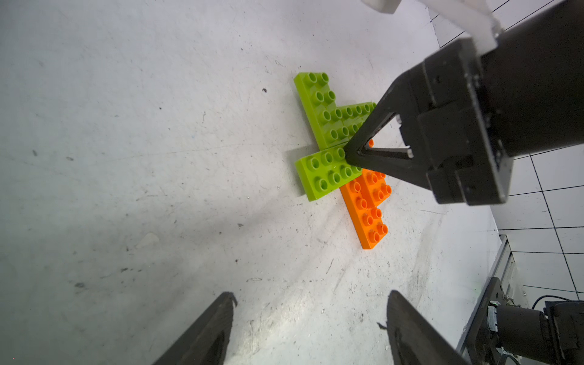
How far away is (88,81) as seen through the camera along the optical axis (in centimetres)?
10.1

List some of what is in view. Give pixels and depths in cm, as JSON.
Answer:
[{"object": "pinwheel", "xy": [368, 208], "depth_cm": 19.6}]

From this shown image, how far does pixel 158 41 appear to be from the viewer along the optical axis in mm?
124

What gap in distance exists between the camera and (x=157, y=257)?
10.3 centimetres

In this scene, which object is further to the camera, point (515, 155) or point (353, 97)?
point (353, 97)

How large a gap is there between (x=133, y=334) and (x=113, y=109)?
10.2 cm

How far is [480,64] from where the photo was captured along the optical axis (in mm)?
92

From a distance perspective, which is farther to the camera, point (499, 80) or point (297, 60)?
point (297, 60)

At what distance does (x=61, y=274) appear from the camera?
0.275ft

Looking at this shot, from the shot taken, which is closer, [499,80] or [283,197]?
[499,80]

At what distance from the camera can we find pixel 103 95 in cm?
10.3

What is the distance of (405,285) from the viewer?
22.7cm

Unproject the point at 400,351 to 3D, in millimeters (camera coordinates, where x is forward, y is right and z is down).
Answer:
(81, 39, 62)

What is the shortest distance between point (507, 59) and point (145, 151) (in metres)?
0.18

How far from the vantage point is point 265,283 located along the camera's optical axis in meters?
0.13

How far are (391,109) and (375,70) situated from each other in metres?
0.20

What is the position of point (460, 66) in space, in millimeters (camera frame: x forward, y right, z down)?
(79, 62, -42)
